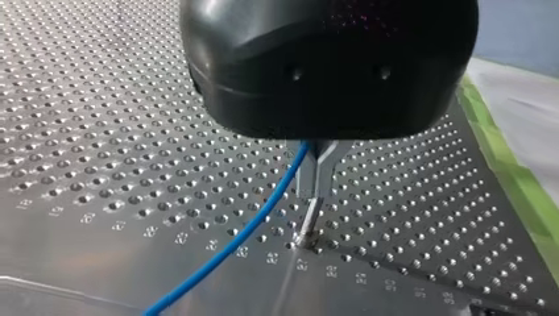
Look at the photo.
distance from the surface at (94, 244) to the surface at (87, 45): 30.1 centimeters.
line length the surface at (517, 111) to the surface at (402, 148): 29.5 centimeters.
the surface at (539, 131) distance from the surface at (356, 282): 45.0 centimeters.
